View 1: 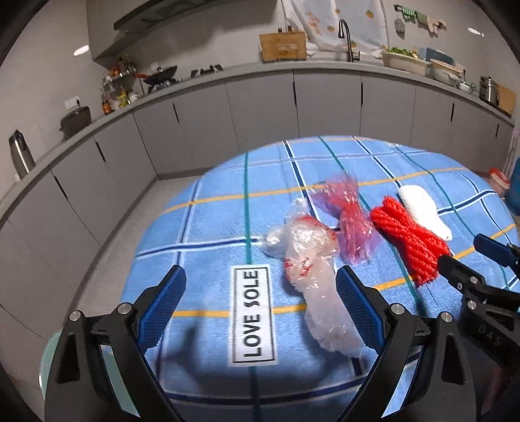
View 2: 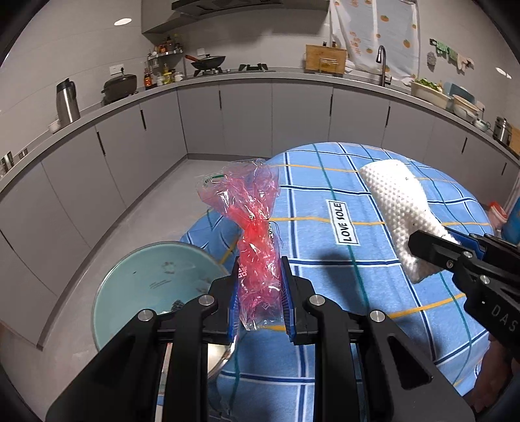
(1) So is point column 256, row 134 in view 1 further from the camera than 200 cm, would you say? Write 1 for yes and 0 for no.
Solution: 0
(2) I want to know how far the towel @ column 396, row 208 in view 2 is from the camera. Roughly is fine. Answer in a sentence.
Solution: That's 13 cm.
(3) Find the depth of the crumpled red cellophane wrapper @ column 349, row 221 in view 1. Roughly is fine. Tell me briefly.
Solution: Maybe 19 cm.
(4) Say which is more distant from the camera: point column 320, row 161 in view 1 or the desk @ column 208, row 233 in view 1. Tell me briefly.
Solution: Probably point column 320, row 161 in view 1.
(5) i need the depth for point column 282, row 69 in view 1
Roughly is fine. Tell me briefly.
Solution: 97 cm.
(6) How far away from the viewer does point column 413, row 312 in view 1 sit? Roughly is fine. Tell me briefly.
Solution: 13 cm from the camera.
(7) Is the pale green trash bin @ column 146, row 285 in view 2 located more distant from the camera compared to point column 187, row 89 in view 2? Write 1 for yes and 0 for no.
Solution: 0
